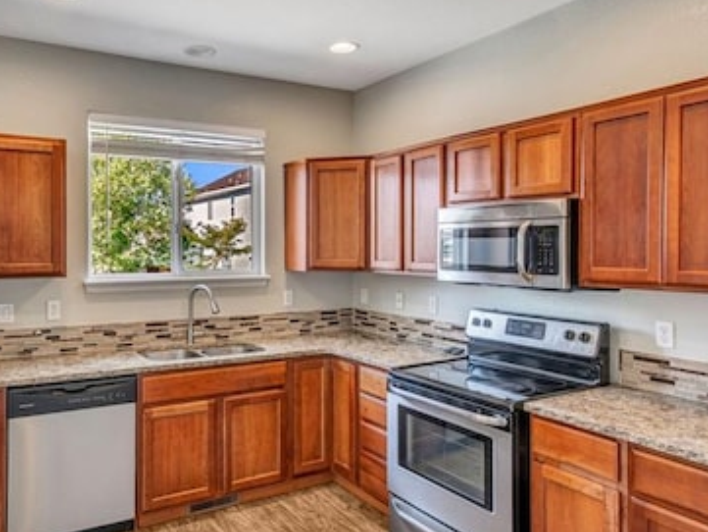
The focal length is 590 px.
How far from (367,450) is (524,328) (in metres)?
1.18

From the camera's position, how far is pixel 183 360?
3.33m

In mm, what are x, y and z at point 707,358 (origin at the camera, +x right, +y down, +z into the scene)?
(1462, 397, 2634)

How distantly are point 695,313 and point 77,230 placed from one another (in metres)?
3.32

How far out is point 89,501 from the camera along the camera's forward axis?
2967 millimetres

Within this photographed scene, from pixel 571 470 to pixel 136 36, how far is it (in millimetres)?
3179

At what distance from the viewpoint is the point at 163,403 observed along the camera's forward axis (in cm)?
322

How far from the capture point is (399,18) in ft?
10.9

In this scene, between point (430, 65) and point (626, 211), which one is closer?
point (626, 211)

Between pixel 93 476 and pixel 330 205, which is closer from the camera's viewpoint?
pixel 93 476

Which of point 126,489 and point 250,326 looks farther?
point 250,326

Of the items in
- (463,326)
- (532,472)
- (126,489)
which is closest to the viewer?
(532,472)

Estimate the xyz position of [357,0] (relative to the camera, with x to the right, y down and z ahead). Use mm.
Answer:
(4, -1329, 3067)

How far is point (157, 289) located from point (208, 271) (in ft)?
1.31

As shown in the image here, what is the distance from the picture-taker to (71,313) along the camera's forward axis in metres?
3.48

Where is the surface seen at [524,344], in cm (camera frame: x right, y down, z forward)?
(90, 43, 325)

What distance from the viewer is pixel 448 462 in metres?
2.85

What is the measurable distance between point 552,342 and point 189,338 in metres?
2.26

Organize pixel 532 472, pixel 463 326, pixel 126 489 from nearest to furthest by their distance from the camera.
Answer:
pixel 532 472 < pixel 126 489 < pixel 463 326

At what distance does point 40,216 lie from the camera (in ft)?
10.2

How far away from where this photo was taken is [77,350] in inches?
137

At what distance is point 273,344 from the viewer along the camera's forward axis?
404cm

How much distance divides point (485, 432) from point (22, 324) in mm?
2673
